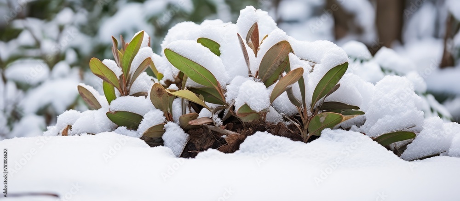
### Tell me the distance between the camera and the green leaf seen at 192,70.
70.3cm

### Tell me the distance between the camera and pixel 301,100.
72.0cm

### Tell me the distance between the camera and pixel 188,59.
69.6cm

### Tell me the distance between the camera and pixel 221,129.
71.6cm

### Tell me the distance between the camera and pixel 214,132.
73.7cm

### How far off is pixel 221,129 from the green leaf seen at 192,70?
8.8cm

